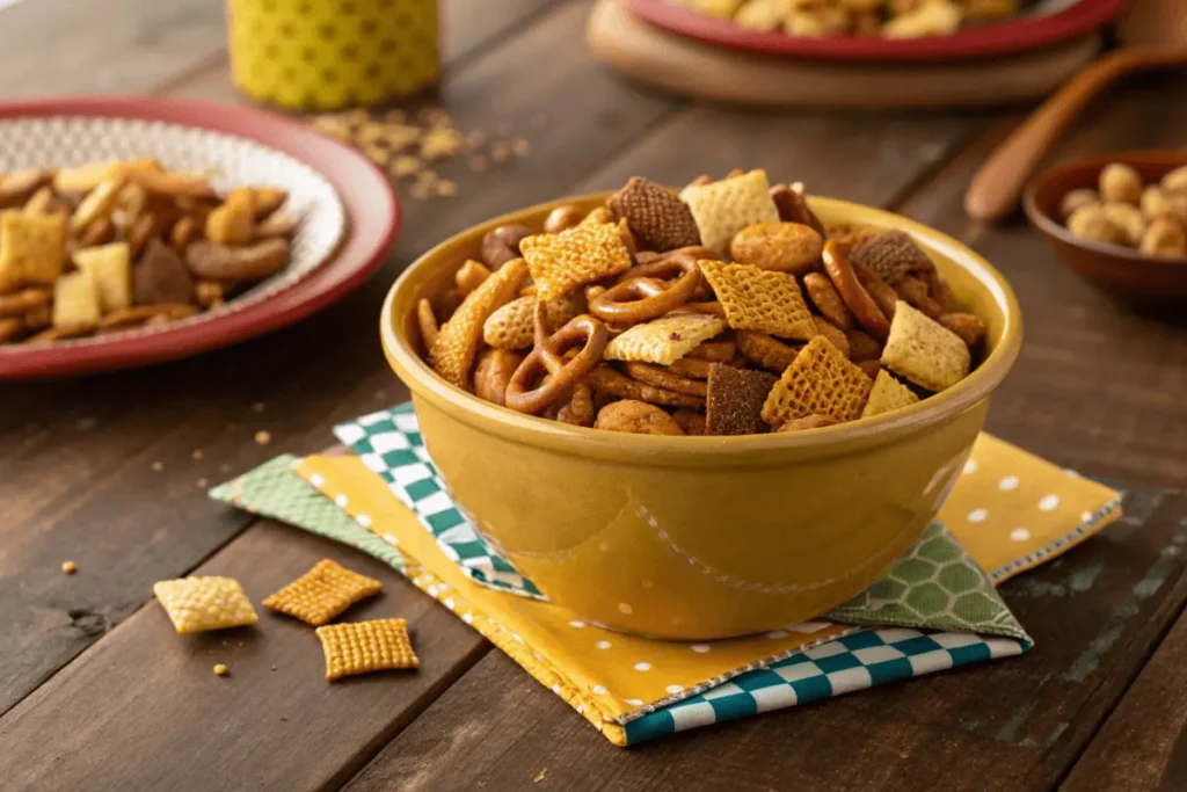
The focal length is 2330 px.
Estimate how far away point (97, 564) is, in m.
0.60
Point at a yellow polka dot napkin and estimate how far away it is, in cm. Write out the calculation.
Position in the image: (663, 674)
Opposite edges: (427, 590), (1115, 513)
Apparent size = sqrt((1115 - 427)^2 + (590 - 513)^2) = 692 px
Physical size ≈ 17.3 cm
Depth = focal length * physical size / apparent size = 2330 * 17.3 / 692 = 58.2 cm
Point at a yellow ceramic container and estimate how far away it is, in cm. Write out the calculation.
Position in the image: (703, 489)
Opposite edges: (446, 480), (959, 471)
Apparent size = sqrt((959 - 446)^2 + (480 - 471)^2) = 513 px
Physical size ≈ 11.7 cm
Depth = focal length * physical size / apparent size = 2330 * 11.7 / 513 = 53.1 cm
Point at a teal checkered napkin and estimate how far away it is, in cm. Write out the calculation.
Position in the image: (894, 598)
Opposite edges: (339, 437), (1027, 637)
Apparent size = sqrt((1027 - 339)^2 + (637 - 437)^2) = 716 px
Physical size ≈ 18.0 cm
Depth = focal length * physical size / apparent size = 2330 * 18.0 / 716 = 58.6 cm
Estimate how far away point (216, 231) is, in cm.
72.1
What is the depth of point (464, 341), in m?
0.55
